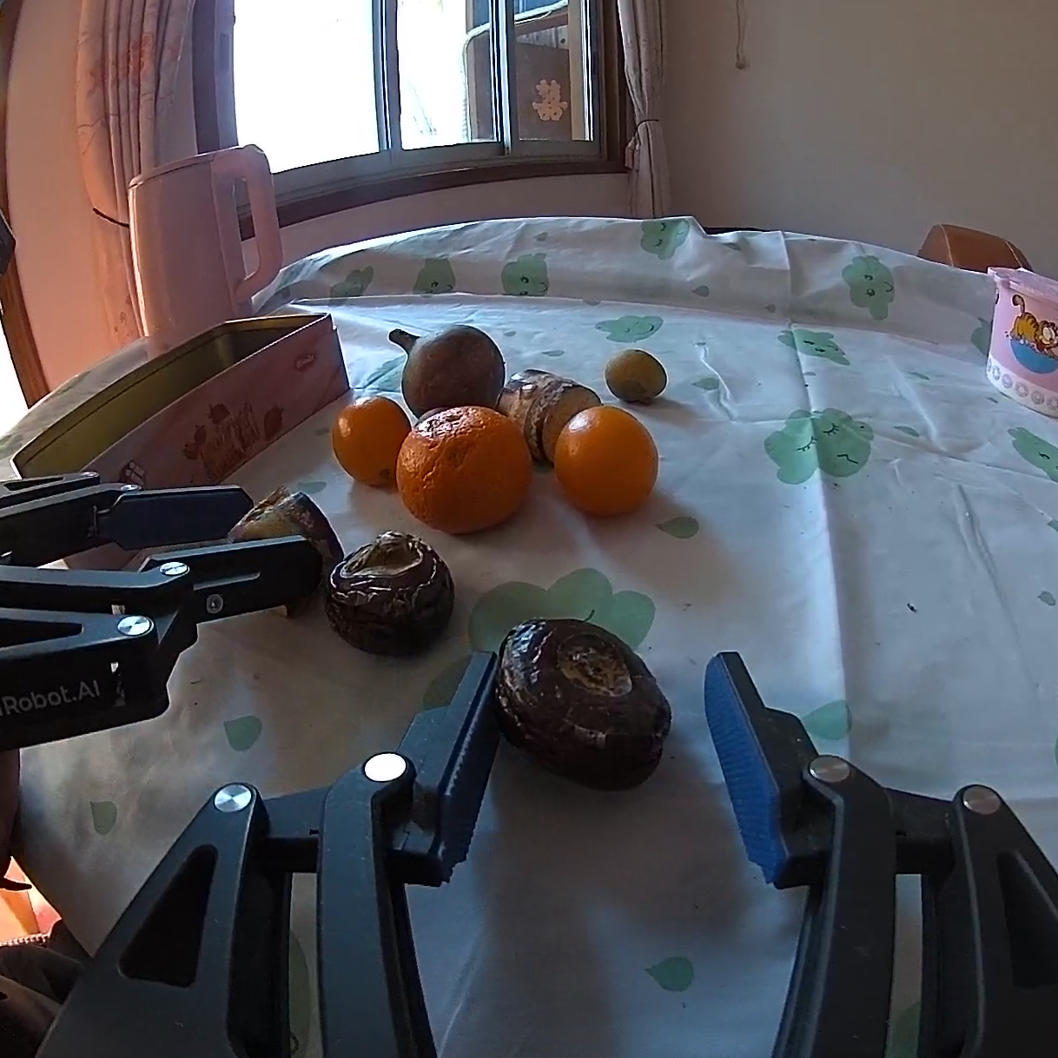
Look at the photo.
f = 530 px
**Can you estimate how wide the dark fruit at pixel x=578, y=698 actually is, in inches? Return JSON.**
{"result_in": 1.4}

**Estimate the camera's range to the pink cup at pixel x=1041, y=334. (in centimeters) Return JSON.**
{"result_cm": 23.7}

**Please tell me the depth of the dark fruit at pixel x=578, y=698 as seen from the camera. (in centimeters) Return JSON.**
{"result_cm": 9.5}

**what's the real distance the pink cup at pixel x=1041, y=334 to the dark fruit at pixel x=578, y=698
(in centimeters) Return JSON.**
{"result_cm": 35.3}

